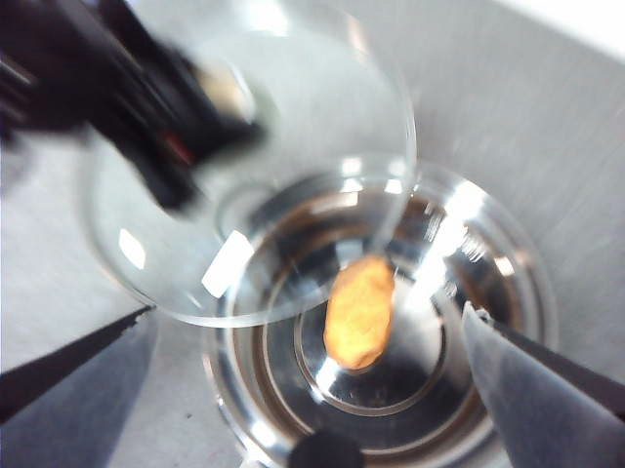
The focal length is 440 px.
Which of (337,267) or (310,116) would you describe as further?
(310,116)

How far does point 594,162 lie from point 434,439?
0.35m

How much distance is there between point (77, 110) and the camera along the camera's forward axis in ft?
0.74

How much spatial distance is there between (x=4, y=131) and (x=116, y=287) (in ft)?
0.91

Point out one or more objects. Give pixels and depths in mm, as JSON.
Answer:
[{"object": "potato", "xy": [360, 310], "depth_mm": 330}, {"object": "pot", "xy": [513, 278], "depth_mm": 312}]

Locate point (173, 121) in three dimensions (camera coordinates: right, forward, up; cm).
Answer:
(-8.0, 24.0, 6.1)

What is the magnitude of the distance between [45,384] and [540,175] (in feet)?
1.65

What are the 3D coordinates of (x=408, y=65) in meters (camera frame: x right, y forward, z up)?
(0.110, 0.551, 0.209)

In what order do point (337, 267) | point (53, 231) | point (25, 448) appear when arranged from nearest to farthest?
1. point (25, 448)
2. point (337, 267)
3. point (53, 231)

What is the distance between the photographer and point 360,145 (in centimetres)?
51.8

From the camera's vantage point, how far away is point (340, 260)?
377mm

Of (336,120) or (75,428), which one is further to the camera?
(336,120)

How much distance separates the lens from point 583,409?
0.07 m

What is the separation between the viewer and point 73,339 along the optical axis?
45.4cm

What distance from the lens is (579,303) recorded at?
1.382 ft

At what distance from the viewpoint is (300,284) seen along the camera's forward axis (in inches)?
14.76

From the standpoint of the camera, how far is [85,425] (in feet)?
0.27

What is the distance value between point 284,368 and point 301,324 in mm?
40
